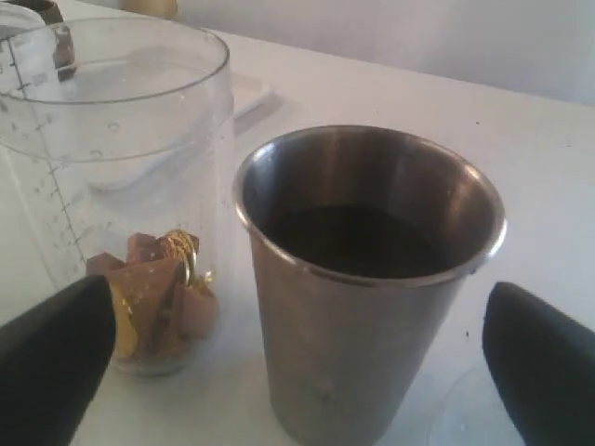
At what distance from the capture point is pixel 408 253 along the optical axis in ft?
0.613

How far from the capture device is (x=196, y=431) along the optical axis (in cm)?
21.3

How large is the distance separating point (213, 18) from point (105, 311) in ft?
2.233

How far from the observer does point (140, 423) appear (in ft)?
0.706

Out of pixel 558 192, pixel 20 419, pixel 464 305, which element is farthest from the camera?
pixel 558 192

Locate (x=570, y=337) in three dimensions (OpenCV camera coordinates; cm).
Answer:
(5.3, 2.6, 9.0)

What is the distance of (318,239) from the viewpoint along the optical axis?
19.9 cm

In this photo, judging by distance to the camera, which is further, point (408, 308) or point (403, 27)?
point (403, 27)

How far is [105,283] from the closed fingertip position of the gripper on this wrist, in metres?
0.051

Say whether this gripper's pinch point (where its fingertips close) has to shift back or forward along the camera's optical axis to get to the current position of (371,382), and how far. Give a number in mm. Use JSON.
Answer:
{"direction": "forward", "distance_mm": 41}

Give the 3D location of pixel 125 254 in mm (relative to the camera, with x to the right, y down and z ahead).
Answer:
(-71, 22, 193)

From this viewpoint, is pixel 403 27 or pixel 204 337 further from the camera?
pixel 403 27

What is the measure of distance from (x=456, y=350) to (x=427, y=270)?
102 millimetres

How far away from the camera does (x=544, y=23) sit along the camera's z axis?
536mm

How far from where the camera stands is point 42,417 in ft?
0.296

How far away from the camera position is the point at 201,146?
177mm

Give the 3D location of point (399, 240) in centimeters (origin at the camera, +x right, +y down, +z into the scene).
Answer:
(4.3, 1.6, 19.0)

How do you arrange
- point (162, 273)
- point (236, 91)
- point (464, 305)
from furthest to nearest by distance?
point (236, 91) → point (464, 305) → point (162, 273)

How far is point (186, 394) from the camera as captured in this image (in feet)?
0.747

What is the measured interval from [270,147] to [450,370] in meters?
0.159

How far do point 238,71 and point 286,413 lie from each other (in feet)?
1.555

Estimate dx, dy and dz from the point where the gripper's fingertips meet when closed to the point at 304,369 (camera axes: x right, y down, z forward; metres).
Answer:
(0.001, 0.026, 0.043)

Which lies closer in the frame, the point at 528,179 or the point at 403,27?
the point at 528,179

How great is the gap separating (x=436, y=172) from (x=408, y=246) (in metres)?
0.033

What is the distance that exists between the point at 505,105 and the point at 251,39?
0.377 metres

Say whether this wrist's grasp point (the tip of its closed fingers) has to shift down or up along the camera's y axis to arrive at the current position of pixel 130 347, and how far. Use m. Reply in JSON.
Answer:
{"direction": "down", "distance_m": 0.033}

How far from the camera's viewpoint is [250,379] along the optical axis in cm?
23.5
